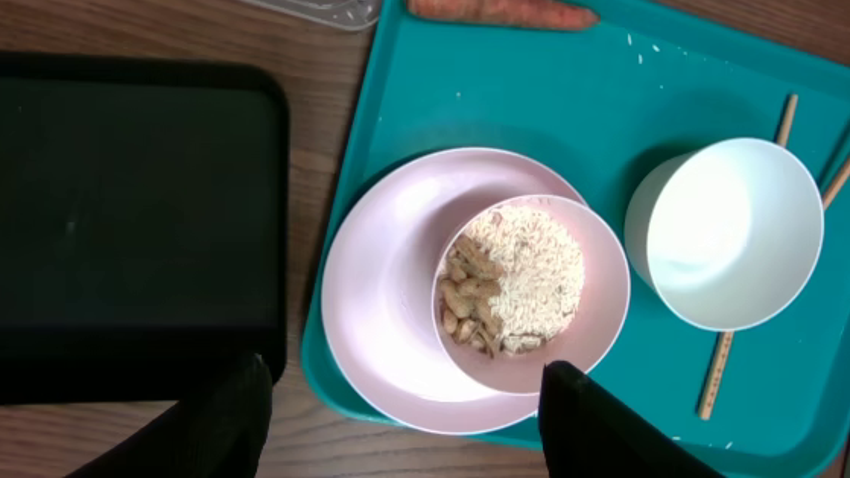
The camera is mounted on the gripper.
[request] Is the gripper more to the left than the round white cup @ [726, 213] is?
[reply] Yes.
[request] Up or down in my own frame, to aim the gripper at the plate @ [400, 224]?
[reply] Down.
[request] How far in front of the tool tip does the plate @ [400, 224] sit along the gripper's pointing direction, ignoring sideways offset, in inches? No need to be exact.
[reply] 8 in.
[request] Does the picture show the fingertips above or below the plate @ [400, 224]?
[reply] Below.
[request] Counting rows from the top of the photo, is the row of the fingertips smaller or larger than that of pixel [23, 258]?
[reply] Larger.
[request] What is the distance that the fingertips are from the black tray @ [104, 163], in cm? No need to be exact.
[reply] 27 cm.
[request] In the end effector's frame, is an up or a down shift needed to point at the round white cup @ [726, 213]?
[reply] Down.
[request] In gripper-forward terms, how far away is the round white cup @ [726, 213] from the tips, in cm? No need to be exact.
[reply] 23 cm.
